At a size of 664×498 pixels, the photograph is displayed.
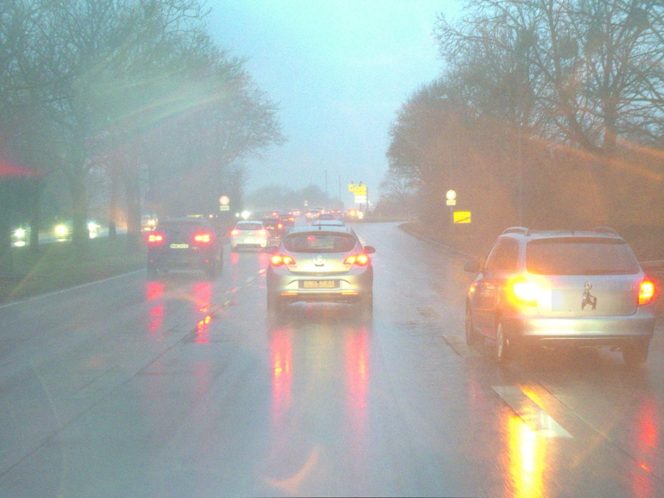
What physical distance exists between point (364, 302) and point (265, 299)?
1790 mm

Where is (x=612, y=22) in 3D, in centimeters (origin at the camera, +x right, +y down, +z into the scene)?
(427, -343, 2155)

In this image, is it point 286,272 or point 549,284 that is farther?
point 286,272

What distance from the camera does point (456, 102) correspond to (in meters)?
21.6

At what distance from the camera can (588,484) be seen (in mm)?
14166

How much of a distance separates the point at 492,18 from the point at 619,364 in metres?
8.54

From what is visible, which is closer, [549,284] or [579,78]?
[549,284]

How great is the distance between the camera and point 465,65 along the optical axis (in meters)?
21.6

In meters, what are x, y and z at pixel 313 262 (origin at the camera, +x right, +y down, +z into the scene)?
(-0.29, 0.21, 22.38)

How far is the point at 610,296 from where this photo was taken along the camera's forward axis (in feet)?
46.8

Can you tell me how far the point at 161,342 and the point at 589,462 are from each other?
9.18 metres

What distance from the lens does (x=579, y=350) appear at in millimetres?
14311

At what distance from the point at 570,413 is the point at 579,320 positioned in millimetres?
938

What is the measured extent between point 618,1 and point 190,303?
7912 mm

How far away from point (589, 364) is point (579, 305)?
0.61 metres

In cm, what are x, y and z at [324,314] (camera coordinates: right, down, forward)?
(-12, 103, 2247)

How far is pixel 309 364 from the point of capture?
72.4ft

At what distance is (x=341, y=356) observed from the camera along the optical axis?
73.2 feet

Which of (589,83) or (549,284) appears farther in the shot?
(589,83)

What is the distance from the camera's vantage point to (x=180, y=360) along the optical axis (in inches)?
850

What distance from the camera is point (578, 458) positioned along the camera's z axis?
14.2m
